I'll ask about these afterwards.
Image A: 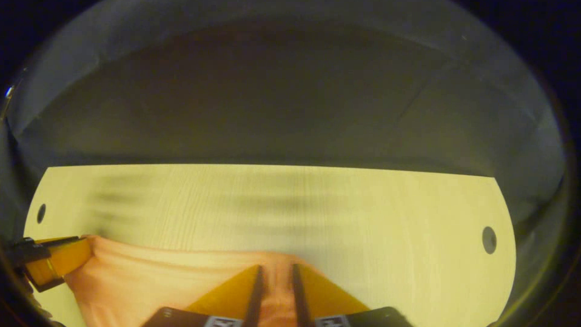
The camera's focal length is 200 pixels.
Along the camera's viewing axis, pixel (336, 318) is 5.6 cm out.
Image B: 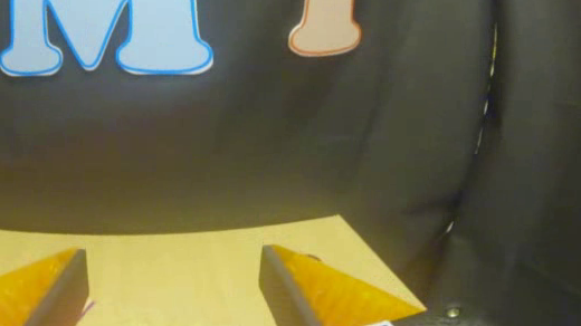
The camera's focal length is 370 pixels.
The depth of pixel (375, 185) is 86.0 cm.
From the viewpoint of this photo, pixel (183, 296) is 53.9 cm away.
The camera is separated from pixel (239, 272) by 62.1 cm.
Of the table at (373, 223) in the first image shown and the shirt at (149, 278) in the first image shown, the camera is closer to the shirt.
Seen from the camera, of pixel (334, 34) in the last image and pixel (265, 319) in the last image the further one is pixel (334, 34) in the last image.
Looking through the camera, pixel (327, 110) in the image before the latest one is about 20.4 cm away.
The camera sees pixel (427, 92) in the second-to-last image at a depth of 16.3 cm.
